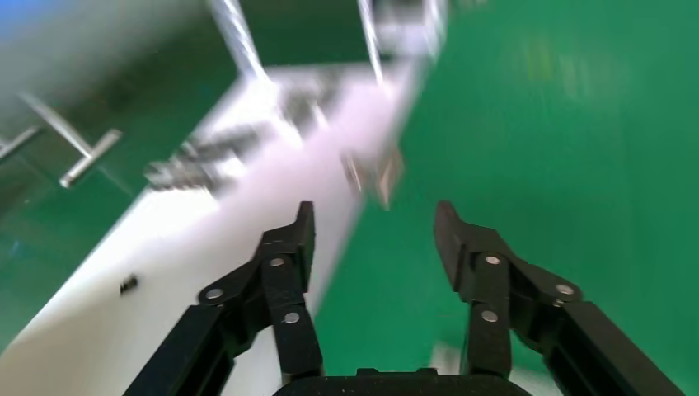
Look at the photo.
sensor-to-spot at pixel [456, 343] distance - 10.0 inches
